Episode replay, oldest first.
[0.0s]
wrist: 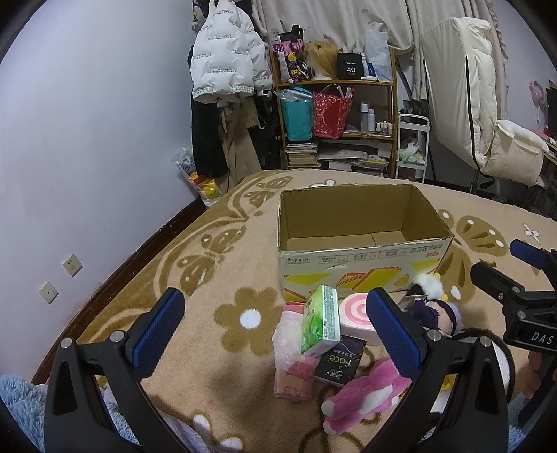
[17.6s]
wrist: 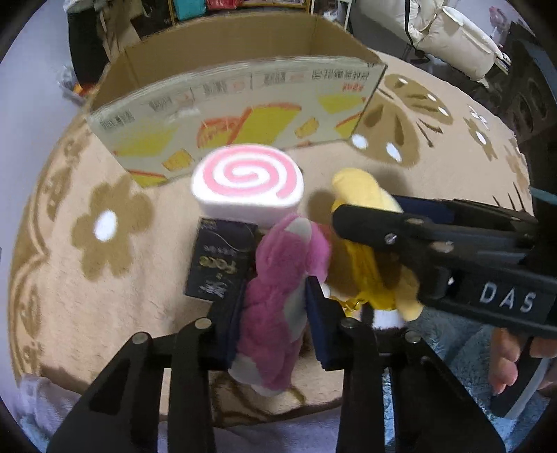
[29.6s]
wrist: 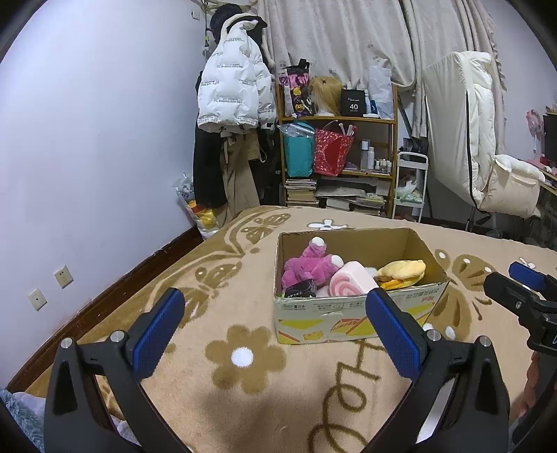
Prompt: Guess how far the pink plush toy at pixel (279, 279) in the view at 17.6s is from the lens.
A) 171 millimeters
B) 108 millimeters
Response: B

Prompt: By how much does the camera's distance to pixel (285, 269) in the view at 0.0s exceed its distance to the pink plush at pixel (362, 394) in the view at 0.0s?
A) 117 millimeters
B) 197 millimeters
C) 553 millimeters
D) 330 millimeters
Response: A

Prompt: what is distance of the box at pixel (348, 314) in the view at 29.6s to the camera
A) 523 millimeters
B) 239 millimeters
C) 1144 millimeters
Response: B

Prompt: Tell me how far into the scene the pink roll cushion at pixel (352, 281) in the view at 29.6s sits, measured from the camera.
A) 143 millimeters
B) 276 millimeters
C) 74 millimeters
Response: B

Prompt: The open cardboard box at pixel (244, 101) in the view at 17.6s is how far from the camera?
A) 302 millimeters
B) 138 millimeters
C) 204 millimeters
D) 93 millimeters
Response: B

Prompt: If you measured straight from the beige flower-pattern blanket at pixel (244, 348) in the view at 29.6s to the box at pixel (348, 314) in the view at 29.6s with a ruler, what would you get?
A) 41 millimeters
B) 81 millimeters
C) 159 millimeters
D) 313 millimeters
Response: C

